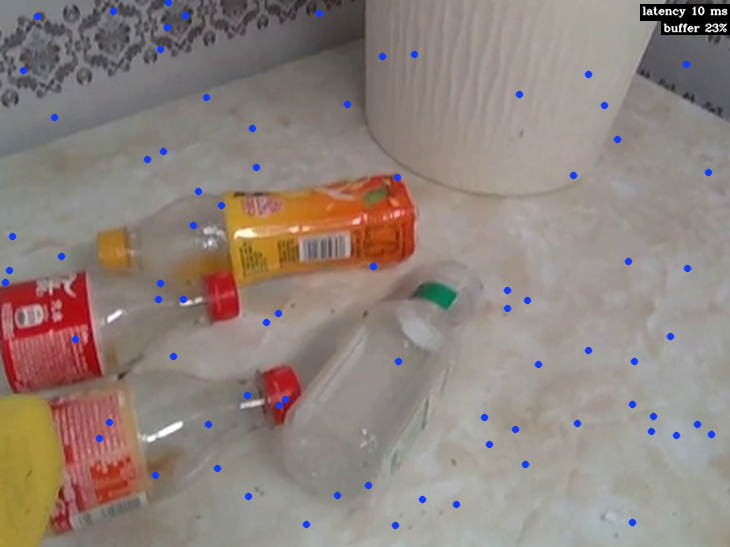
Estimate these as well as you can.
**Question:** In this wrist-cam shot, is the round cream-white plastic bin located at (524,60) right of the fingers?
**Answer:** Yes.

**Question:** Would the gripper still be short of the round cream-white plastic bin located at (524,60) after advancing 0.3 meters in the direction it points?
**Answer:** Yes.

